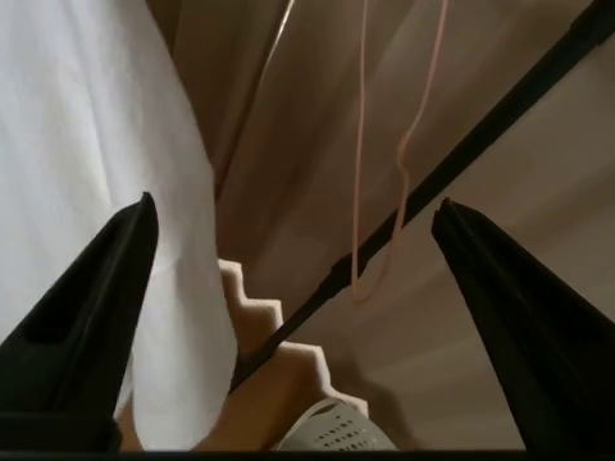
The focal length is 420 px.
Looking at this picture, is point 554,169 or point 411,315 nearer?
point 554,169

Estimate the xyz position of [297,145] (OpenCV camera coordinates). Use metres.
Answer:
(-0.021, -0.184, 0.902)

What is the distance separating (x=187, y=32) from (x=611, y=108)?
0.786 m

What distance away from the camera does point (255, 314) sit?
1345mm

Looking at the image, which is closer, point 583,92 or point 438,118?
point 583,92

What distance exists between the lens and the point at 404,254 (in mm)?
823

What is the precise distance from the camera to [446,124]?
2.087 feet

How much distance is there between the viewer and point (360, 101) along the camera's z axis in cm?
68.8

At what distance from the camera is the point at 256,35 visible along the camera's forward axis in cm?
77.6

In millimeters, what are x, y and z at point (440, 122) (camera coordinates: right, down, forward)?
(197, -162, 640)

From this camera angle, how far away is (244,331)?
129.7 cm

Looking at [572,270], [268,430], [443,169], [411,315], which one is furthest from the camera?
[268,430]

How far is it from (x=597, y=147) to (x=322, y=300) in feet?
1.264

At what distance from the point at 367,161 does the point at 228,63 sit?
0.373 m

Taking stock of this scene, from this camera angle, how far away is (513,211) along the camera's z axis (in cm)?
64.0

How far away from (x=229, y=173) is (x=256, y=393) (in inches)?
25.78

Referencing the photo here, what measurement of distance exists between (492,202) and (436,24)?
26.7 centimetres

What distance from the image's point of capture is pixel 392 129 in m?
0.696

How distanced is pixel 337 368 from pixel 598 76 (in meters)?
0.999

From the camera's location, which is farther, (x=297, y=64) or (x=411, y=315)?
(x=411, y=315)

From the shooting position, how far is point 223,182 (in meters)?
1.060

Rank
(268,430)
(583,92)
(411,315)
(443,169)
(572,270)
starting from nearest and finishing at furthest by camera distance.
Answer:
(443,169), (583,92), (572,270), (411,315), (268,430)

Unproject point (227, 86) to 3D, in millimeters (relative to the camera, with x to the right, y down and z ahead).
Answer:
(-178, -320, 910)
